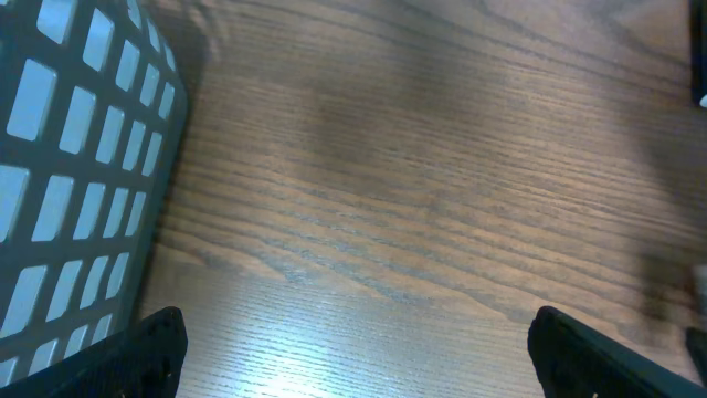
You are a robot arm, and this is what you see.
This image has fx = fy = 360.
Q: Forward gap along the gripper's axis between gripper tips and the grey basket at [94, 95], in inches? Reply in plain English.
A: Moving straight along its axis, the tool tip reaches the level of the grey basket at [94, 95] after 3.2 inches.
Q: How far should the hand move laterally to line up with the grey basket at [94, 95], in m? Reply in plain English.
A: To line the gripper up with the grey basket at [94, 95], it needs to move 0.109 metres left.
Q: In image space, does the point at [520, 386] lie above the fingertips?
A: No.
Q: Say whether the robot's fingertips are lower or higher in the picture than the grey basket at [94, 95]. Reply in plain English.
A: The robot's fingertips are lower in the picture.
